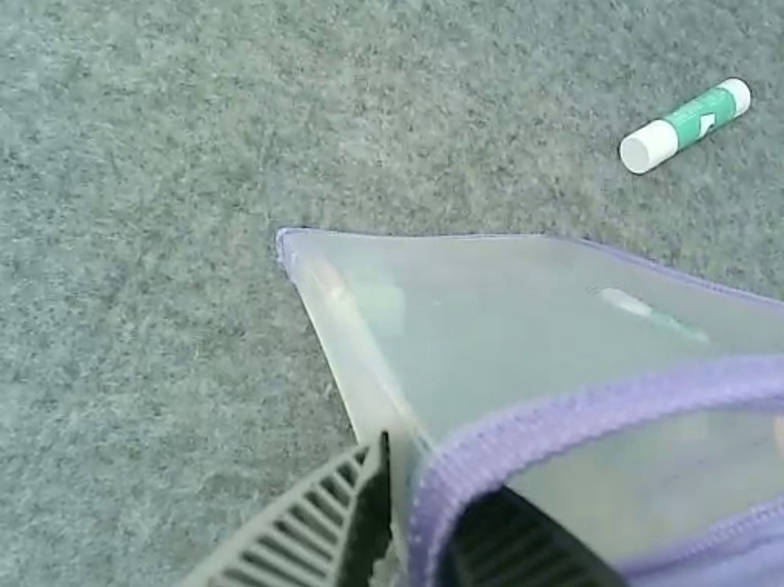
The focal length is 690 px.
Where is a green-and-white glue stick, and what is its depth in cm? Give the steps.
Position in the image: (687, 125)
Edges: (676, 110), (695, 142)
Span in the image = sqrt((695 - 676)**2 + (142 - 110)**2) = 37 px
Actual span ~ 2.0 cm
Depth = focal length * actual span / span in the image = 690 * 2.0 / 37 = 37.3 cm
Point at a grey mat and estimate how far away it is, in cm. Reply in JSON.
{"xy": [144, 201], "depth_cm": 27.9}
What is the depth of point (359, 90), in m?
0.322
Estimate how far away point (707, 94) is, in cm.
38.3
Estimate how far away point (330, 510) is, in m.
0.112
